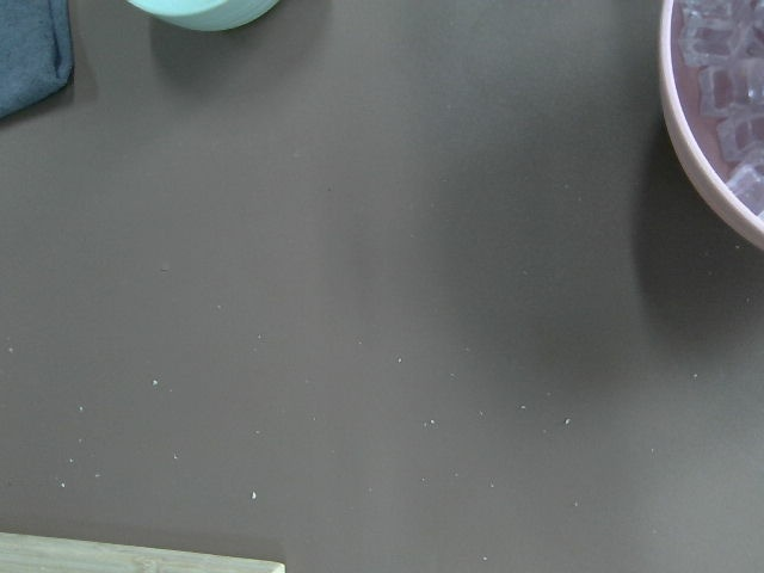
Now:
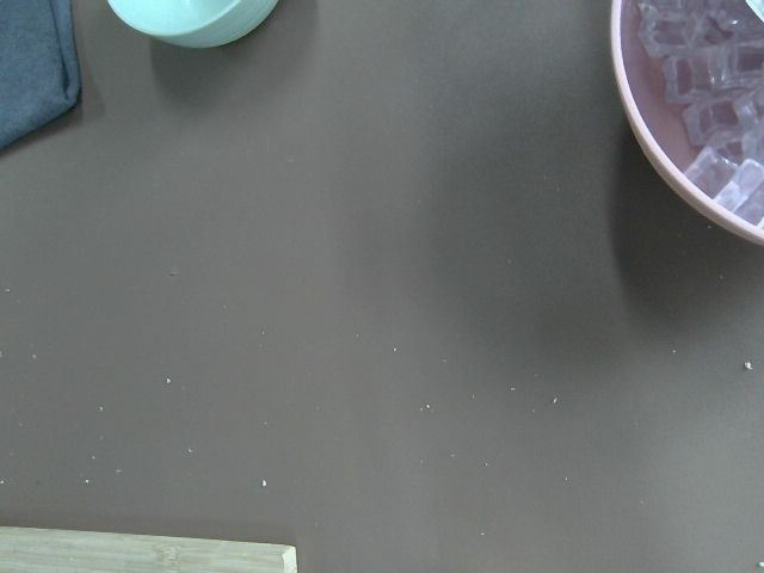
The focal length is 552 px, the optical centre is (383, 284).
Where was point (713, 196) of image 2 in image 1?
[756, 213]
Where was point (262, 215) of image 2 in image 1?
[263, 211]
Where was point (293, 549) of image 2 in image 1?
[282, 567]
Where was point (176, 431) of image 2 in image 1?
[161, 436]
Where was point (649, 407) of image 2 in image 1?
[667, 433]
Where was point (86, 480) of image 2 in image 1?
[62, 484]
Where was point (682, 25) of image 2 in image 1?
[728, 34]
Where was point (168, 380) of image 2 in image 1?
[155, 382]
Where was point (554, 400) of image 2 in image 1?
[566, 421]
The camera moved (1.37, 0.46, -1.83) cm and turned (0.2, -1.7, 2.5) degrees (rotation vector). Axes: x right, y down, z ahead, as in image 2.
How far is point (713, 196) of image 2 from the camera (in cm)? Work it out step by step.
In image 1: (756, 213)
Lens distortion: small
Corrected for the turn = (756, 213) rotated by (-0.2, 1.7, -2.5) degrees = (777, 197)
Parallax in x = 777 - 713 = 64 px
Pixels from centre = 777 - 383 = 394 px
Depth = (focal length × move right - pixels from centre × move ahead) / parallax = (552 × 1.37 - 394 × (-1.83)) / 64 = (756.24 - (-721.02)) / 64 = 1477.26 / 64 = 23.1 cm
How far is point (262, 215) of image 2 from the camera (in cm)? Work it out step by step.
In image 1: (263, 211)
Lens distortion: small
Corrected for the turn = (263, 211) rotated by (-0.2, 1.7, -2.5) degrees = (277, 218)
Parallax in x = 277 - 262 = 15 px
Pixels from centre = 277 - 383 = -106 px
Depth = (focal length × move right - pixels from centre × move ahead) / parallax = (552 × 1.37 - (-106) × (-1.83)) / 15 = (756.24 - 193.98) / 15 = 562.26 / 15 = 37.5 cm
